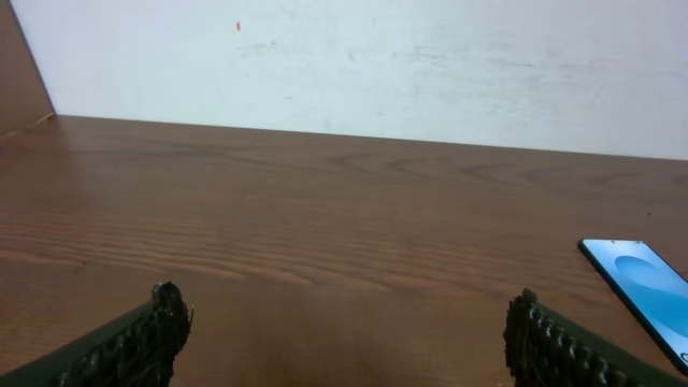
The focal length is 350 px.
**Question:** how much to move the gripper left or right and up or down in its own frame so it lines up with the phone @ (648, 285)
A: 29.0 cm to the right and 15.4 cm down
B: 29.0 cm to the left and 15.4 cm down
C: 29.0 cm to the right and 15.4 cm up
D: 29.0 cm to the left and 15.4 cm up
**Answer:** A

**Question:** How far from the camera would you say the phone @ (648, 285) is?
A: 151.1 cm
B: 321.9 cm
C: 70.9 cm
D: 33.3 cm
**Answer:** D

